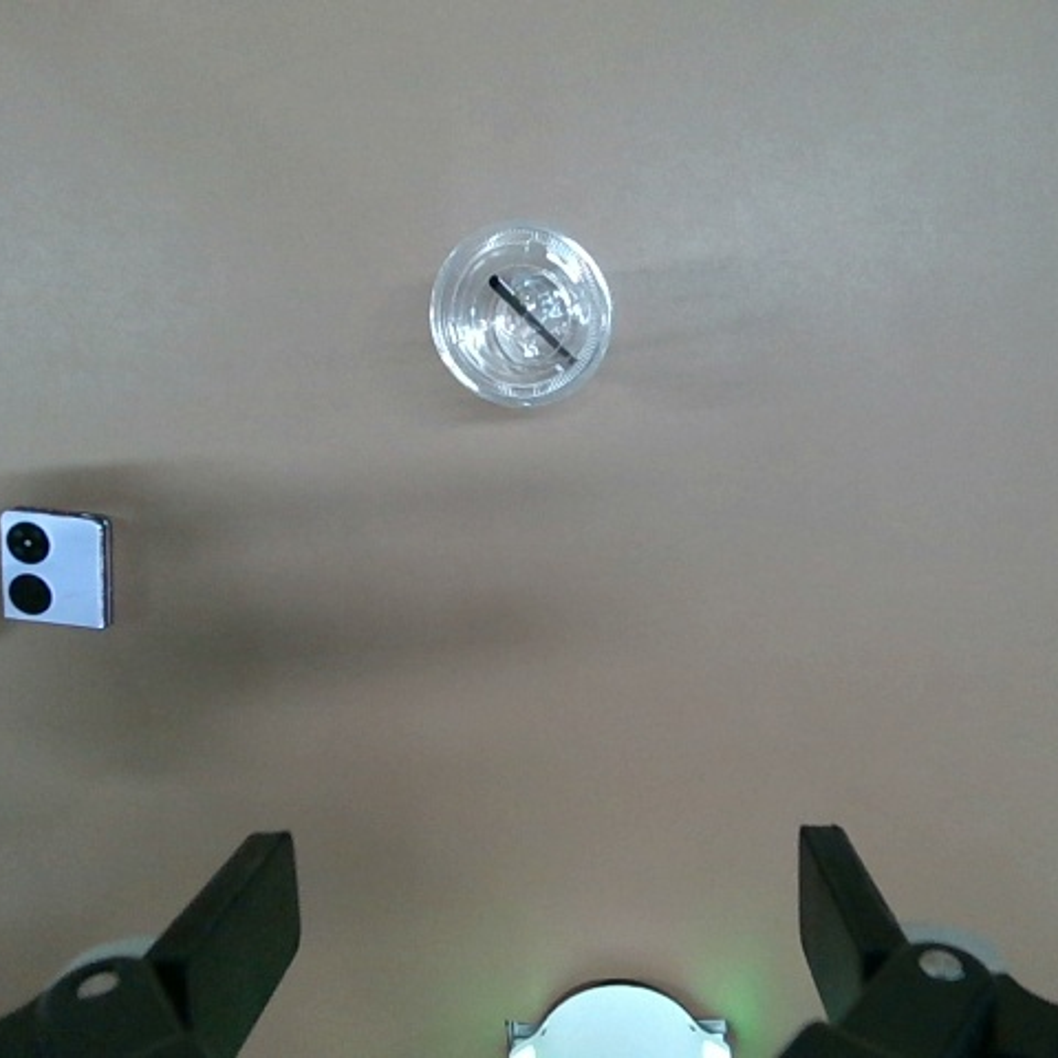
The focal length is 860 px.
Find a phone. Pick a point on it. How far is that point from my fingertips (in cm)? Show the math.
Where the fingertips would meet: pixel (548, 843), depth: about 16.4 cm
Phone: pixel (56, 569), depth: about 62.7 cm
Forward = object depth - fingertip depth = 62.7 - 16.4 = 46.3 cm
Right of the fingertips: about -39.6 cm
Down from the fingertips: about -3.2 cm
Straight-line distance = sqrt(forward^2 + right^2 + down^2) = sqrt(46.3^2 + (-39.6)^2 + (-3.2)^2) = 61.0 cm
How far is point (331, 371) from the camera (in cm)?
60.7
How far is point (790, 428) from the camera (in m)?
0.610
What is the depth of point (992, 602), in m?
0.634
